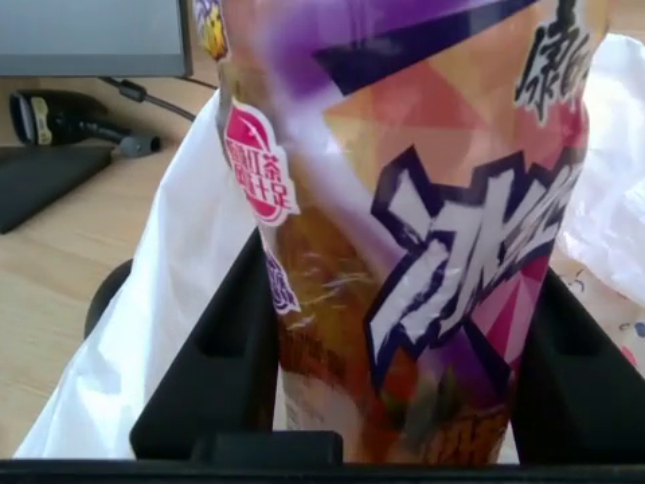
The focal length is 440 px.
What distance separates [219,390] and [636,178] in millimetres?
201

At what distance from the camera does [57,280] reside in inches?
11.11

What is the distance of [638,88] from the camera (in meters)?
0.171

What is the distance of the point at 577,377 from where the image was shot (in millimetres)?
71

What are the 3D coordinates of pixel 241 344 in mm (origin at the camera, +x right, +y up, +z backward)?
(-15, -19, -84)

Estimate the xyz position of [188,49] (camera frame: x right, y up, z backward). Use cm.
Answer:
(-9.8, 14.3, -32.9)

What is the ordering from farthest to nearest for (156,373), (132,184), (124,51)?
(132,184), (124,51), (156,373)

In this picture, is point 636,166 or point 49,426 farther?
point 636,166

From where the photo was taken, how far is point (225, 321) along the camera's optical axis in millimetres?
88

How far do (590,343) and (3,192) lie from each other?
0.440 meters

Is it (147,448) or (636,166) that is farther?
(636,166)

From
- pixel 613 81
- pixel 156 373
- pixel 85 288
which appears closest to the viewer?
pixel 156 373

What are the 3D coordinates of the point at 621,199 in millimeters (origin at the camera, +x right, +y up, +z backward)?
(139, 20, -193)

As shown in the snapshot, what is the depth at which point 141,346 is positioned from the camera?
4.05 inches

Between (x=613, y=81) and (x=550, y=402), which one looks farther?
(x=613, y=81)

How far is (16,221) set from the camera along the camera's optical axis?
34.4 cm

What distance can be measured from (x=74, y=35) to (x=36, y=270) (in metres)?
0.172

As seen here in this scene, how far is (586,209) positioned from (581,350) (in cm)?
15.2

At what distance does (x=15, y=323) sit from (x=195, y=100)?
0.254 m

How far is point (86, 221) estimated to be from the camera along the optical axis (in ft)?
1.147

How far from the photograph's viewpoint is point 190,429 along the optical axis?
0.066 m

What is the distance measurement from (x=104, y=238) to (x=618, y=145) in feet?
1.057

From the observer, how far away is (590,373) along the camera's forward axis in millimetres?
72
